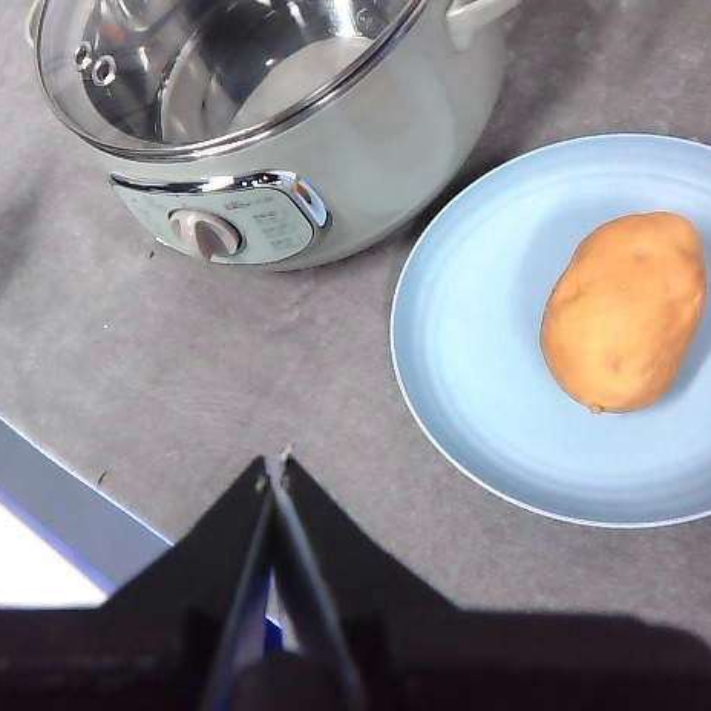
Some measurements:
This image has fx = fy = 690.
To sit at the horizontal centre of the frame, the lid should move right.
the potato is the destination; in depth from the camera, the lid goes closer
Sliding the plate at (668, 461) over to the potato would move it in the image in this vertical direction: up.
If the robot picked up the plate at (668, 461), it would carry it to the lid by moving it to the left in the frame.
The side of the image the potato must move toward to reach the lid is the left.
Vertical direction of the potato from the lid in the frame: down
